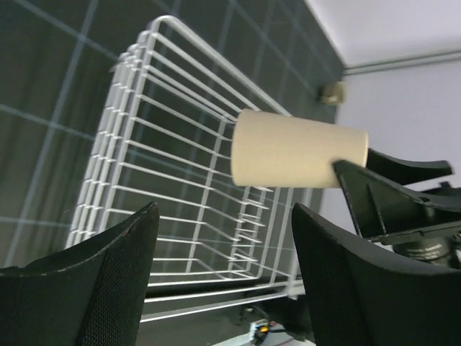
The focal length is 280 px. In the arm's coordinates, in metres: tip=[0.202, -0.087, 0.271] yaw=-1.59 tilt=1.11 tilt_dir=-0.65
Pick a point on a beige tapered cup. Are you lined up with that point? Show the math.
Beige tapered cup: pixel (279, 151)
Spot straight below the gripper: (51, 180)
Offset right in the image: about 0.126 m
Offset up in the image: about 0.032 m
Image right, in the arm's axes = (cos(yaw), sin(yaw)) = (cos(-1.59), sin(-1.59)) = (-0.019, -1.000)
Image up, in the arm's axes = (-sin(yaw), cos(yaw)) = (1.000, -0.019)
Move = offset right * image right + offset up * image up = 0.126 * (-0.019, -1.000) + 0.032 * (1.000, -0.019) = (0.030, -0.127) m
Target = tip + move = (0.202, -0.087) + (0.030, -0.127) = (0.232, -0.214) m
Distance to move = sqrt(0.030^2 + (-0.127)^2) = 0.130 m
Lined up (within 0.02 m)? 0.130 >= 0.02, so no
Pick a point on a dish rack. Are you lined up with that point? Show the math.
Dish rack: pixel (176, 97)
Spot straight below the gripper: (51, 180)
Offset right in the image: about 0.173 m
Offset up in the image: about 0.115 m
Image right, in the arm's axes = (cos(yaw), sin(yaw)) = (cos(-1.59), sin(-1.59)) = (-0.019, -1.000)
Image up, in the arm's axes = (-sin(yaw), cos(yaw)) = (1.000, -0.019)
Move = offset right * image right + offset up * image up = 0.173 * (-0.019, -1.000) + 0.115 * (1.000, -0.019) = (0.112, -0.175) m
Target = tip + move = (0.202, -0.087) + (0.112, -0.175) = (0.314, -0.262) m
Distance to move = sqrt(0.112^2 + (-0.175)^2) = 0.208 m
Lined up (within 0.02 m)? 0.208 >= 0.02, so no
